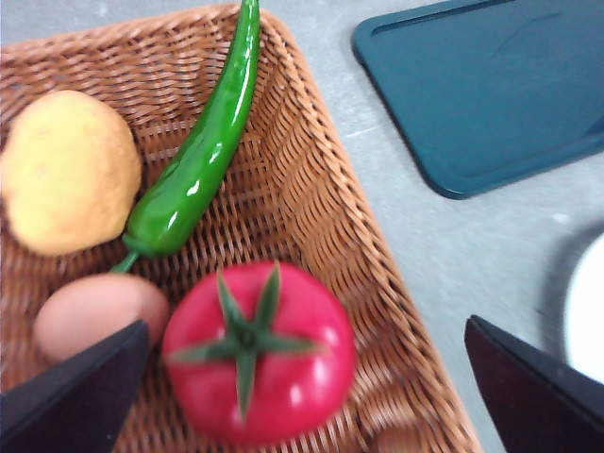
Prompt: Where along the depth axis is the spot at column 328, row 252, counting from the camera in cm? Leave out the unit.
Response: 23.0

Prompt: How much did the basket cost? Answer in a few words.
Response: Can't tell from the photo.

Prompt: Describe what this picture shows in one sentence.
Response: A woven basket holding a red tomato, a green pepper, a yellowish rounded item and a pinkish-brown item sits on a grey surface, with a dark board and part of a white object beside it and dark gripper fingers at the bottom edge.

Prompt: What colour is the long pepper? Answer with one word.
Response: Green

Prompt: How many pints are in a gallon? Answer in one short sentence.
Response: There are eight pints in a gallon.

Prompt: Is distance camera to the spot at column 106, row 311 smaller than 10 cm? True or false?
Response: false

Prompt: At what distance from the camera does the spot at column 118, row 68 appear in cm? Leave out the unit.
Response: 25.7

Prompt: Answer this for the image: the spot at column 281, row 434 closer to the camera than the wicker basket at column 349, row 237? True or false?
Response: true

